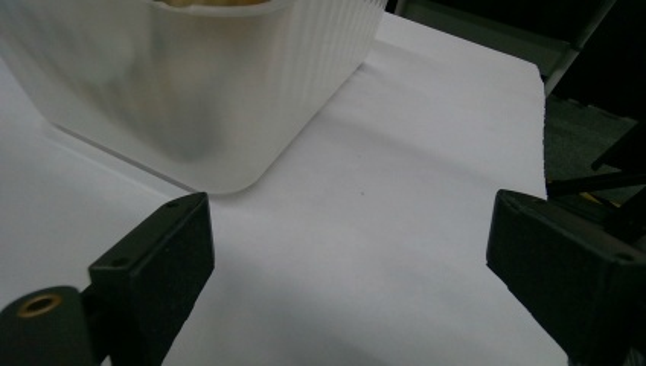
Estimate depth: the spot at pixel <381, 195>. 0.184 m.
Estimate depth: the spot at pixel <270, 189>. 0.172 m.
Estimate depth: the spot at pixel <473, 212>. 0.188 m.
